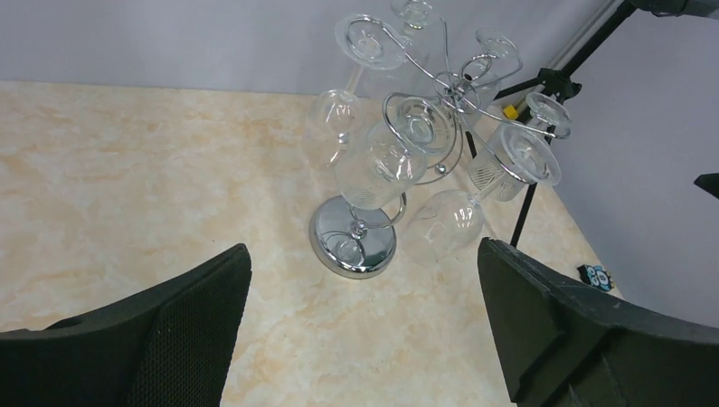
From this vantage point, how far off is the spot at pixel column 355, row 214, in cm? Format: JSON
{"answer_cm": 64.2}
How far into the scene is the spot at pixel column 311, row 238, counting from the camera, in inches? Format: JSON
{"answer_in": 24.2}
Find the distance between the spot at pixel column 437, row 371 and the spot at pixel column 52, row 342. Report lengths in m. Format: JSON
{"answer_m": 0.589}
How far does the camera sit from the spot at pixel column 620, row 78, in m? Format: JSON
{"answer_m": 0.840}
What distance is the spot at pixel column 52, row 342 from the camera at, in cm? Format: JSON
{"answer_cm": 5.4}
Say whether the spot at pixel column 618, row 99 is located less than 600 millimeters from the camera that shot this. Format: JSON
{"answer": false}
